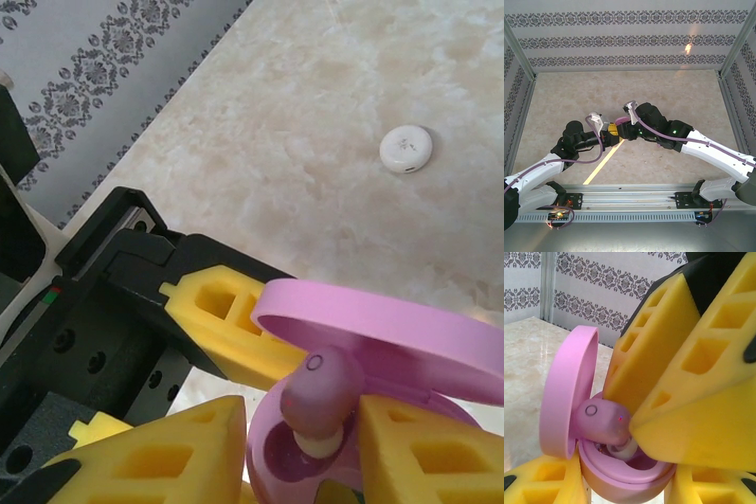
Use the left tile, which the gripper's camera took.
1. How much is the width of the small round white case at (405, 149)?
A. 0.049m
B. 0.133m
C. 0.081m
A
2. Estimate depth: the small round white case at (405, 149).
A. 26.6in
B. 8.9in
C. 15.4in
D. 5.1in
C
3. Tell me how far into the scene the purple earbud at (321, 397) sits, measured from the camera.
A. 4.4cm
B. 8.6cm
B
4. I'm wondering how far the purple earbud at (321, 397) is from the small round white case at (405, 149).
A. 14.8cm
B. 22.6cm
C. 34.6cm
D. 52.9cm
C
